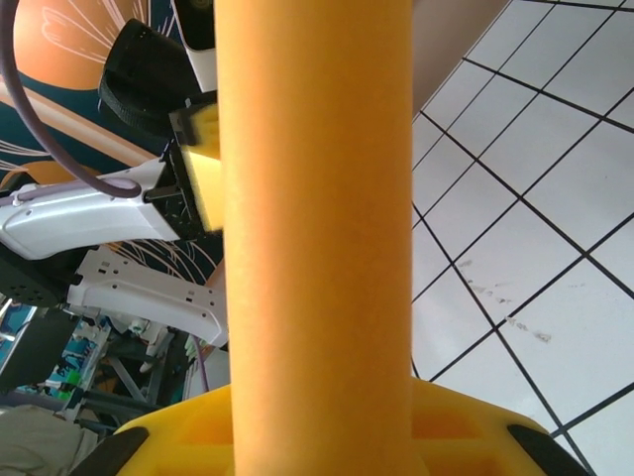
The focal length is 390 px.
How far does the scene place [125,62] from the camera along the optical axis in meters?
0.234

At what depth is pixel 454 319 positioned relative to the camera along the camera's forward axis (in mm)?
411

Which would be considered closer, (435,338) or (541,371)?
(541,371)

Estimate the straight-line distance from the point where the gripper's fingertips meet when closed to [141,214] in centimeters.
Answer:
28.1

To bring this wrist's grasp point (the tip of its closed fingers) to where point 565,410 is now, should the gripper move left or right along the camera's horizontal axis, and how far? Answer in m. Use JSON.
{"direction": "right", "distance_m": 0.184}

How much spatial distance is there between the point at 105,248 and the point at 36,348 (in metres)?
0.232

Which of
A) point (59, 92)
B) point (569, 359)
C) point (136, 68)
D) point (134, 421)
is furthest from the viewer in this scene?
point (59, 92)

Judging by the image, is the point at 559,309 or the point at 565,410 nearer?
the point at 565,410

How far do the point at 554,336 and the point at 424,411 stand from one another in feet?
1.015

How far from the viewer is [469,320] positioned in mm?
395

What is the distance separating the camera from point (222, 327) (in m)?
0.494

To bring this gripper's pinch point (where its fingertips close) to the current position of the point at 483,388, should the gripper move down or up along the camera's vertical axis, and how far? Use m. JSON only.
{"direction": "down", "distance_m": 0.097}

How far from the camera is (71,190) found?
1.143ft

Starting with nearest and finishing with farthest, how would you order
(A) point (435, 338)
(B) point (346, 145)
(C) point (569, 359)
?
(B) point (346, 145) < (C) point (569, 359) < (A) point (435, 338)

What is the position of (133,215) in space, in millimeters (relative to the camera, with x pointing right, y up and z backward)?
(-155, 22, -329)

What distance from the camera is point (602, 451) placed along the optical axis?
26.1 cm

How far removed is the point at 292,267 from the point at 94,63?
2.187 ft

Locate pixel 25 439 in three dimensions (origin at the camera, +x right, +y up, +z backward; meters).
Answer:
(-1.370, -0.928, -1.823)

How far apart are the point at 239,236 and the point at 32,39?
68.4 centimetres

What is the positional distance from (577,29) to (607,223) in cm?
26.3

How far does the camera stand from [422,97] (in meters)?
0.665

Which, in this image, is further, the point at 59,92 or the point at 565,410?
the point at 59,92

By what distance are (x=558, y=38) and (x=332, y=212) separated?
55.7cm

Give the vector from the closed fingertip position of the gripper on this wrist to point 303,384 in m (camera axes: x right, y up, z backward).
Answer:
(-0.004, 0.017, 0.046)

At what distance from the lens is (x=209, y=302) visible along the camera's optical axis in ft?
1.623

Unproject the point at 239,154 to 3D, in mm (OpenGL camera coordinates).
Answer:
(-10, 11, -48)

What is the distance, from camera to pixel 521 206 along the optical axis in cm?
40.1
